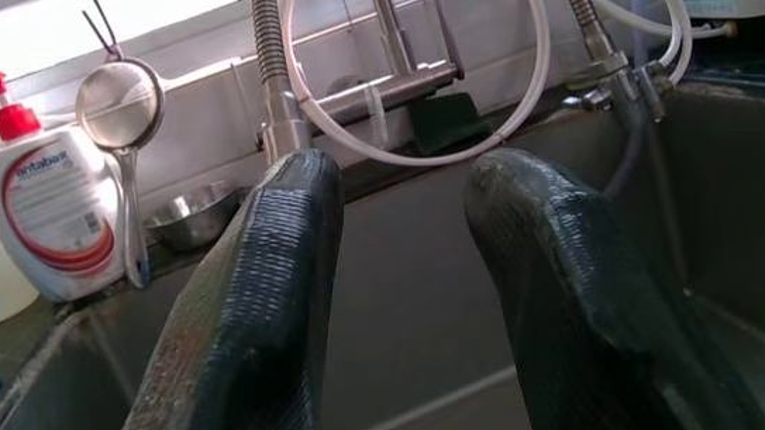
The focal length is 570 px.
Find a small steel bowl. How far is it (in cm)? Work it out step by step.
Position in the image: (193, 219)
Edge pixels: (156, 239), (239, 198)
Size in the image = sqrt((239 - 156)^2 + (239 - 198)^2) = 93 px
Actual size ≈ 7.5 cm
Distance = focal length * actual size / size in the image = 570 * 7.5 / 93 = 46.0 cm
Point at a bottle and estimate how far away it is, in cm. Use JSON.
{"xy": [50, 188], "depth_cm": 43.5}
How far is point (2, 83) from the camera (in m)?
0.442
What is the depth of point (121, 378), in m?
0.459
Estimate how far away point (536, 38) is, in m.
0.539
